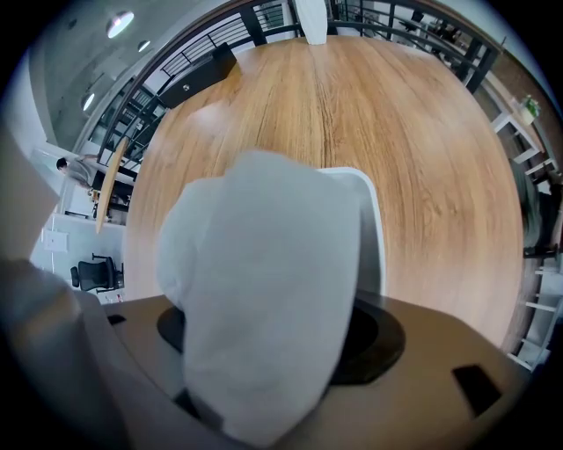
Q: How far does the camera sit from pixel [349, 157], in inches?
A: approximately 5.3 inches
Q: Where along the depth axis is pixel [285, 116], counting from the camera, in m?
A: approximately 0.165 metres
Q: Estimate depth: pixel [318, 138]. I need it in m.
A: approximately 0.147 metres
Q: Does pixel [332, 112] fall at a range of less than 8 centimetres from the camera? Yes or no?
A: no
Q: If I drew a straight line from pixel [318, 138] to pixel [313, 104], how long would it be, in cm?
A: approximately 7.1 centimetres
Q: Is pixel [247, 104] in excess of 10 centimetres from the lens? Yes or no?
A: yes
